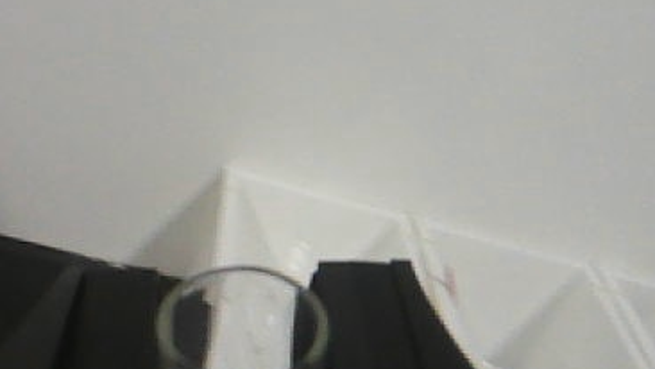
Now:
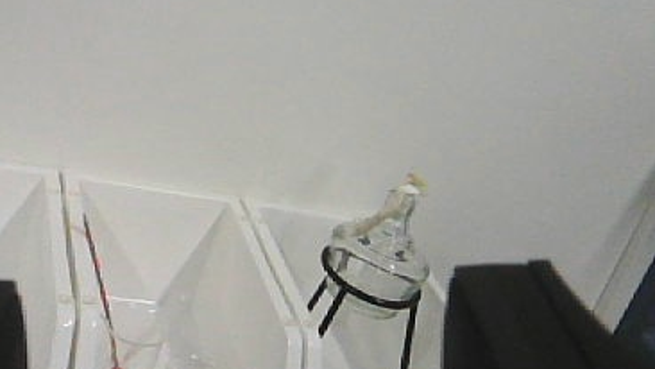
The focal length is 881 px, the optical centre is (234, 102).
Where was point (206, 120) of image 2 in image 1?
[566, 180]
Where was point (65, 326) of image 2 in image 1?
out of view
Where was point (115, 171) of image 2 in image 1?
[463, 220]
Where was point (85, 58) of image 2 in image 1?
[450, 106]
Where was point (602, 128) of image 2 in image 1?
out of view
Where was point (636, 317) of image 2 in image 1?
out of view
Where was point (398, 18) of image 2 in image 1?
out of view
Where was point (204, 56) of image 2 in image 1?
[574, 113]
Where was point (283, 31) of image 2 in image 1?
out of view
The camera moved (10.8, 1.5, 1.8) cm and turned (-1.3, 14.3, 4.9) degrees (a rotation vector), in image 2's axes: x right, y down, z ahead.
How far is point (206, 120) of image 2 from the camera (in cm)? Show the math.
In image 1: (566, 180)
Lens distortion: small
Corrected for the turn = (566, 180) rotated by (1.3, -14.3, -4.9) degrees = (336, 138)
Parallax in x = 336 - 206 = 130 px
Pixels from centre = 336 - 234 = 102 px
Depth = (focal length · move right - pixels from centre · move ahead) / parallax = (881 · 10.8 - 102 · 1.8) / 130 = (9514.8 - 183.6) / 130 = 9331.2 / 130 = 71.8 cm
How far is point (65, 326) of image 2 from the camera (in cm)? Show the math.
In image 1: out of view, so can't triangulate
Depth by eye ≈ 54.7 cm
